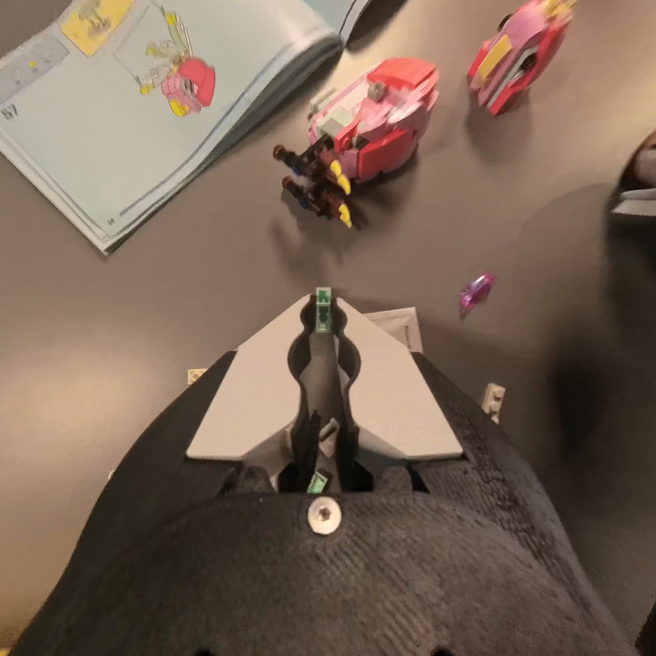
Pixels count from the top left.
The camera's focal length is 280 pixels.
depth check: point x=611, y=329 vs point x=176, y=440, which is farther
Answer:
point x=611, y=329
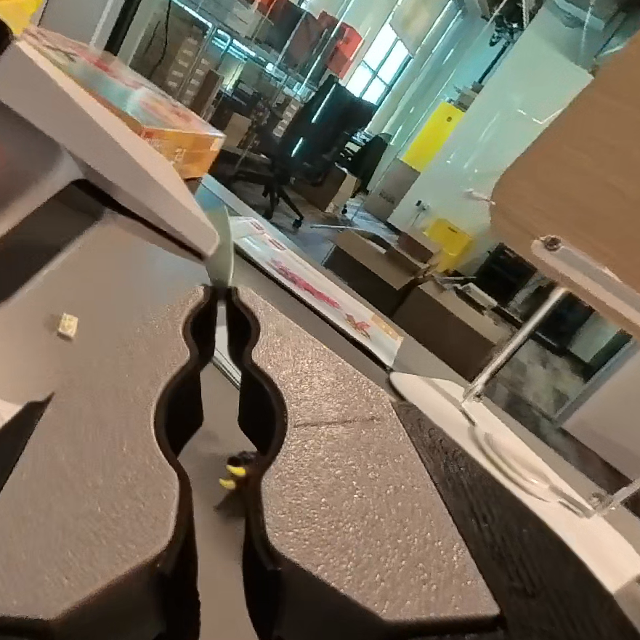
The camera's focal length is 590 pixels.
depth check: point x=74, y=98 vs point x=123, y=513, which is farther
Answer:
point x=74, y=98
